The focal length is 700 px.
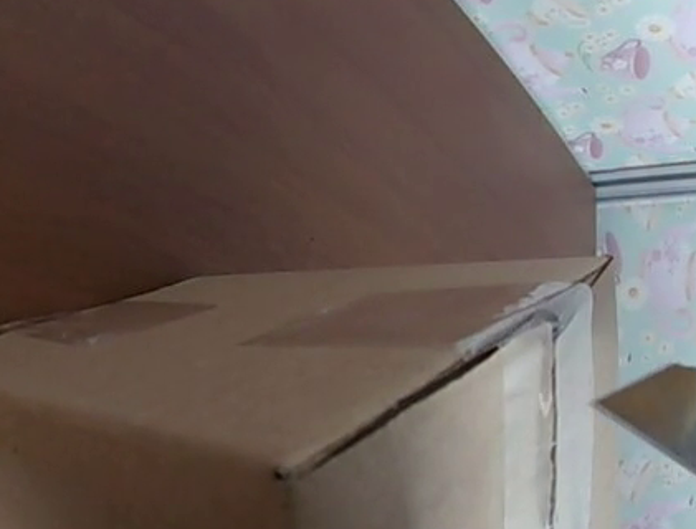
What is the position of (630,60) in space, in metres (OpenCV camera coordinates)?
(0.280, -0.193, 0.605)

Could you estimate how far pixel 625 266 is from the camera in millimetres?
821

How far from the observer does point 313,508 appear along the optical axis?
0.078 m

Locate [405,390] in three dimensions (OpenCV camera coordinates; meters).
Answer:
(0.008, 0.017, 0.095)

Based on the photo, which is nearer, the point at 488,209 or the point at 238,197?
the point at 238,197

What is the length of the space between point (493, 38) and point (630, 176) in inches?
12.53

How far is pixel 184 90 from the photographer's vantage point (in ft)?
0.910

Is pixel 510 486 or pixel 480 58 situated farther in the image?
pixel 480 58

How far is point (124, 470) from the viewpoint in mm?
96

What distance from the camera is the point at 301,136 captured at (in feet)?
1.109

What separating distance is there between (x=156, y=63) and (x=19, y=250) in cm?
9.8

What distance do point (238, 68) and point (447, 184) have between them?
0.647ft

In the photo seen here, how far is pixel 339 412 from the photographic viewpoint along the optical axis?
0.297 ft

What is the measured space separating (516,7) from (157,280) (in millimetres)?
440

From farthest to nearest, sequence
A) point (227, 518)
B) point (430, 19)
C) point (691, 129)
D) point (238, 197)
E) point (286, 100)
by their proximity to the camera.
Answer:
point (691, 129)
point (430, 19)
point (286, 100)
point (238, 197)
point (227, 518)

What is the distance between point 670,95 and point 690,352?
0.297 meters

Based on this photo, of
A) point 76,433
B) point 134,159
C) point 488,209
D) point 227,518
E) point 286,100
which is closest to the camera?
point 227,518

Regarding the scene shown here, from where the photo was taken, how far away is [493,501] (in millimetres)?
115

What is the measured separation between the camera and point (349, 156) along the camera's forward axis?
1.218 ft

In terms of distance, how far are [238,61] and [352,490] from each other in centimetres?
25.6

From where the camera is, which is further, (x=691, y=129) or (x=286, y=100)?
(x=691, y=129)

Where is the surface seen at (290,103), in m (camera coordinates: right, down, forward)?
(-0.027, -0.078, 0.332)

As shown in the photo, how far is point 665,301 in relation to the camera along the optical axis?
0.779 meters
